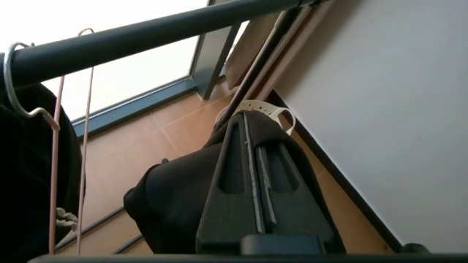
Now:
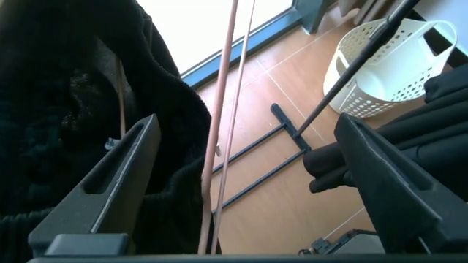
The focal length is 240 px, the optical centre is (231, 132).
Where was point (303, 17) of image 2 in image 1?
[197, 85]
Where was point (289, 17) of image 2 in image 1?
[187, 84]
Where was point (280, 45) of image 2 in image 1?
[176, 106]
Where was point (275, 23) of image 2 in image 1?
[174, 86]
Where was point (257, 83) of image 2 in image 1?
[151, 138]
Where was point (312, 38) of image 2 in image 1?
[205, 103]
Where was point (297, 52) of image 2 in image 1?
[190, 113]
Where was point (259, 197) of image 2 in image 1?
[140, 252]
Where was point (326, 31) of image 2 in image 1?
[216, 99]
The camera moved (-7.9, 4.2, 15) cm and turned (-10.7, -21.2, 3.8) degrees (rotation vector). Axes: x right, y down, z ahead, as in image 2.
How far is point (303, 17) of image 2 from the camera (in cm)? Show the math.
In image 1: (197, 85)
Lens distortion: small
Without the rotation = (197, 85) rotated by (10.7, 21.2, -3.8) degrees = (283, 34)
Parallax in x = 283 - 303 = -20 px
Pixels from centre = 283 - 231 = 52 px
Depth = (focal length * move right - pixels from centre * move ahead) / parallax = (240 * (-7.9) - 52 * 15) / (-20) = (-1896 - 780) / (-20) = -2676 / (-20) = 133.8 cm
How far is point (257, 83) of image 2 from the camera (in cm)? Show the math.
In image 1: (151, 138)
Lens distortion: small
Without the rotation = (151, 138) rotated by (10.7, 21.2, -3.8) degrees = (241, 95)
Parallax in x = 241 - 257 = -16 px
Pixels from centre = 241 - 231 = 10 px
Depth = (focal length * move right - pixels from centre * move ahead) / parallax = (240 * (-7.9) - 10 * 15) / (-16) = (-1896 - 150) / (-16) = -2046 / (-16) = 127.9 cm
